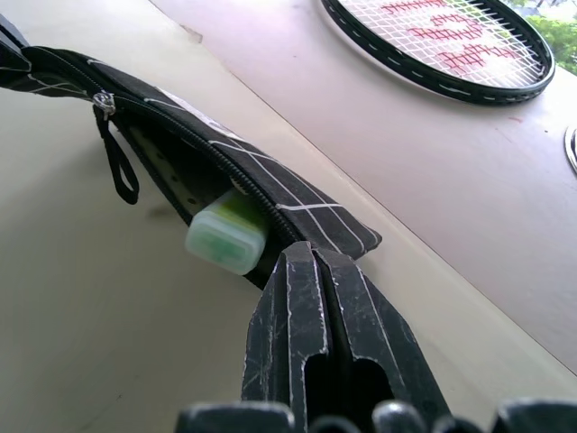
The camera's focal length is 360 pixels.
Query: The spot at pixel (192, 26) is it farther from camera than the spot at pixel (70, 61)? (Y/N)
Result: Y
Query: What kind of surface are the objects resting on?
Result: The objects are resting on a plain, light-coloured surface.
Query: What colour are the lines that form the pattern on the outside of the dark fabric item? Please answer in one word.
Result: White
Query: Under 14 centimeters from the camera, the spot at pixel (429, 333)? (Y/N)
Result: N
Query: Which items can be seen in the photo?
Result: The photo shows an open black zippered pouch with a translucent pale green item in its opening, part of a racket, and a dark gripper.
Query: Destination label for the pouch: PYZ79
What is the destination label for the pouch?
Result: The destination label for the pouch is PYZ79.
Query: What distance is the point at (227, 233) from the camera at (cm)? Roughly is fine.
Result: 13
